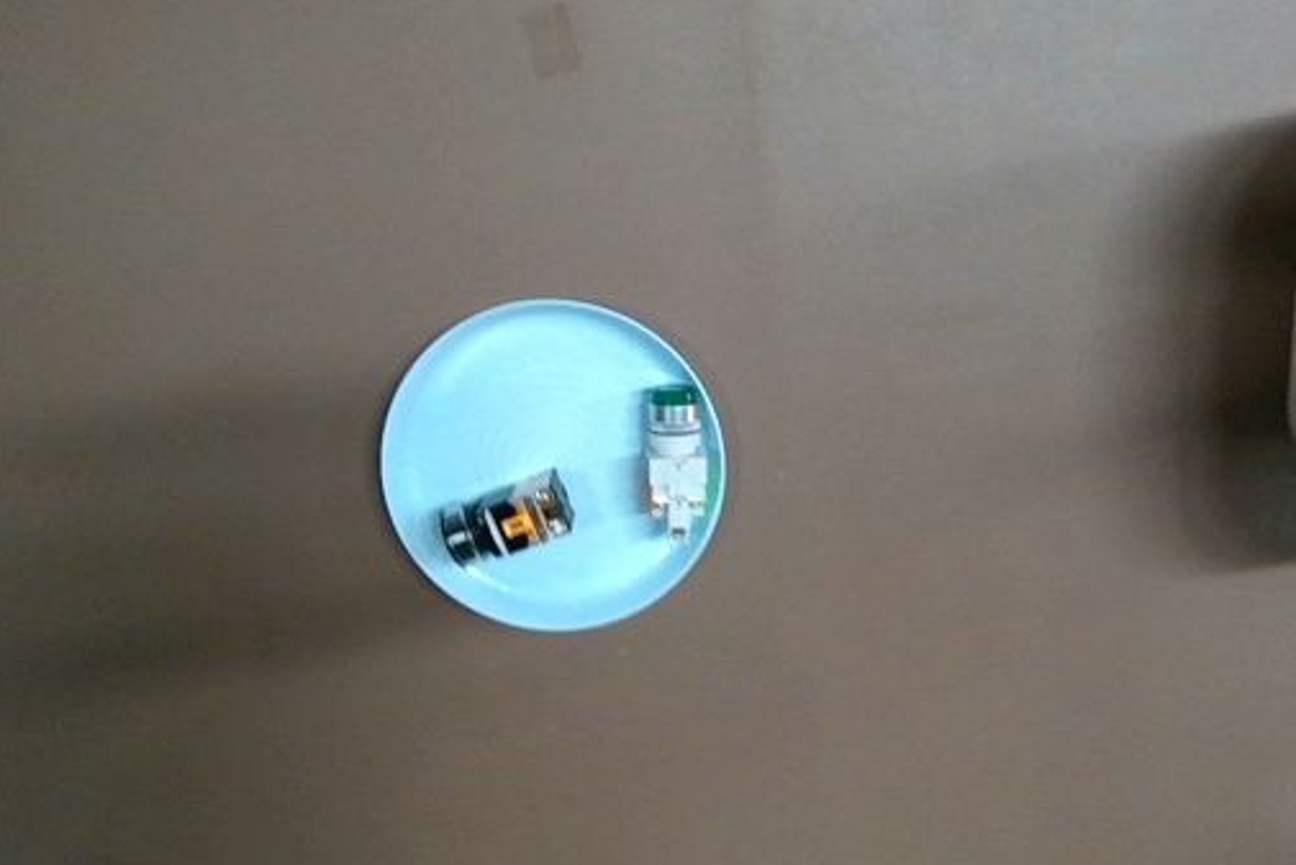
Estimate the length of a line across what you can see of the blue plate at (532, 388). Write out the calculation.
Actual span: about 18.3 cm
Edge pixels: (553, 301), (553, 630)
Apparent span = 630 - 301 = 329 px
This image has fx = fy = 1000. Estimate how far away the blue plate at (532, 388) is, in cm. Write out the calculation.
Depth = focal length * actual span / apparent span = 1000 * 18.3 / 329 = 55.6 cm
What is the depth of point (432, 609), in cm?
57.8
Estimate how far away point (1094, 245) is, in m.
0.53
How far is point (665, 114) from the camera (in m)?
0.49
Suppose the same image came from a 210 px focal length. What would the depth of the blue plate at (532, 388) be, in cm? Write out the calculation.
Depth = focal length * actual span / apparent span = 210 * 18.3 / 329 = 11.7 cm
